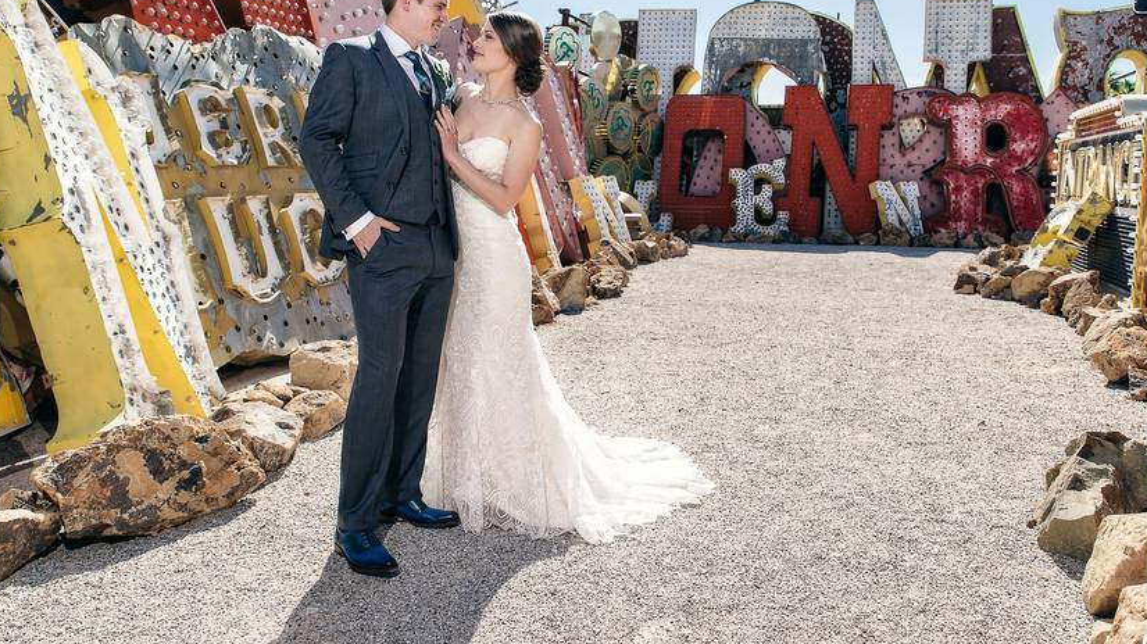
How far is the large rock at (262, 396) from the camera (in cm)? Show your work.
Edges: (228, 394), (291, 396)
Physical size ~ 29.1 cm
Apparent size = sqrt((291 - 228)**2 + (396 - 394)**2) = 63 px
Focal length ~ 860 px
Depth = focal length * physical size / apparent size = 860 * 29.1 / 63 = 397.2 cm
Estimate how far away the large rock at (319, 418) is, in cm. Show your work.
Edges: (285, 408), (346, 408)
Physical size ~ 27.8 cm
Apparent size = 346 - 285 = 61 px
Depth = focal length * physical size / apparent size = 860 * 27.8 / 61 = 391.9 cm
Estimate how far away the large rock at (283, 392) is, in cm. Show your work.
Edges: (256, 384), (311, 391)
Physical size ~ 26.3 cm
Apparent size = sqrt((311 - 256)**2 + (391 - 384)**2) = 55 px
Depth = focal length * physical size / apparent size = 860 * 26.3 / 55 = 411.2 cm
